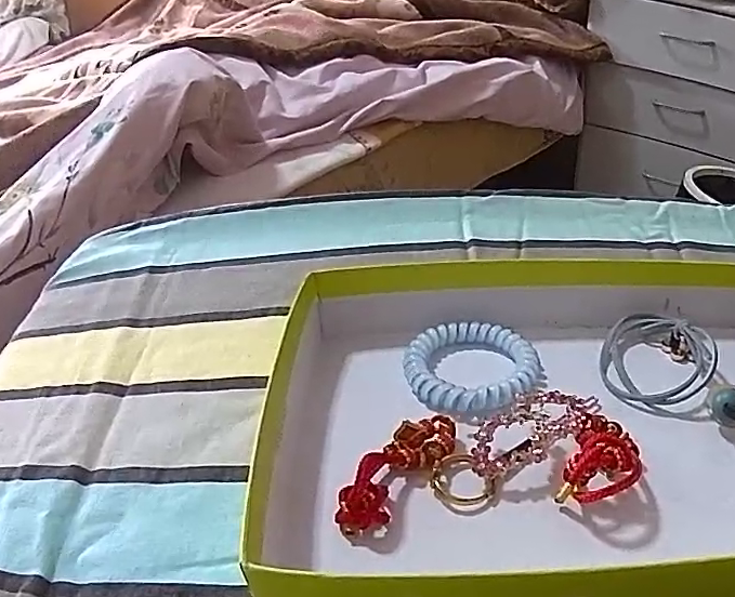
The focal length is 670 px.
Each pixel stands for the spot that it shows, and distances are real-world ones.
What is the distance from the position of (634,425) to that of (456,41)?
0.971 m

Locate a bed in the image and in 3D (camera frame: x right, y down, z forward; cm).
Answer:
(74,148), at (-29.6, -16.1, 61.5)

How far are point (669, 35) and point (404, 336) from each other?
3.445ft

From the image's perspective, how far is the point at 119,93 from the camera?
65.8 centimetres

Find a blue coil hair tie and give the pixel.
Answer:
(469, 365)

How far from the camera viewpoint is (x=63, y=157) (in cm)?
61.2

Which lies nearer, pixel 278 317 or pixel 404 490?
pixel 404 490

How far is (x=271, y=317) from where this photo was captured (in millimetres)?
316

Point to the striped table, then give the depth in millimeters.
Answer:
[74,558], 203 millimeters

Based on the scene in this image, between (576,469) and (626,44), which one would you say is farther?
(626,44)

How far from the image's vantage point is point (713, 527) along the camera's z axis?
0.607ft

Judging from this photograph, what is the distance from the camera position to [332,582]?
0.154 meters

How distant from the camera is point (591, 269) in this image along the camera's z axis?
0.274 m

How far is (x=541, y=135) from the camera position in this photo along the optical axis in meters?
1.193

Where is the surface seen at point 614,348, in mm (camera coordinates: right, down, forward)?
(102, 19, 263)

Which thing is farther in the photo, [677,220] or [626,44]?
[626,44]

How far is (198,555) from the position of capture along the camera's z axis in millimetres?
201

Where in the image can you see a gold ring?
(487, 467)

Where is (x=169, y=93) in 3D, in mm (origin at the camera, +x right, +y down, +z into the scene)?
(-214, -223, 666)

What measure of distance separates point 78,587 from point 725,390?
0.240 m

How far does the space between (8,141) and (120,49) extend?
0.837 m

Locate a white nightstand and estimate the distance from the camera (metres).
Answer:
(692, 71), 1.062 metres

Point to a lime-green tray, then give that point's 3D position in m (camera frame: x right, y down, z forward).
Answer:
(616, 584), at (0.063, 0.072, 0.149)
